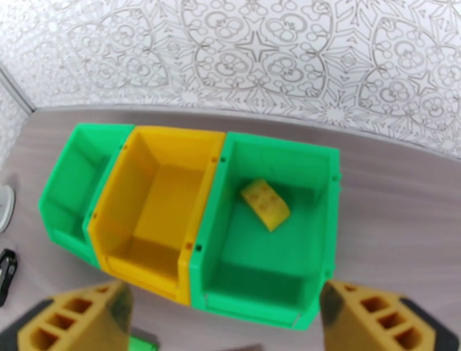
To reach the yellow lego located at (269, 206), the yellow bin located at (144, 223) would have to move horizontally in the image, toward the right.
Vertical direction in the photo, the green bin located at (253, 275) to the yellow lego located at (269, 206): up.
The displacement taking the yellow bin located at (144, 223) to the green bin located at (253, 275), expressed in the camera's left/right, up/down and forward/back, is 13.8 cm right, 4.9 cm down and 4.5 cm back.
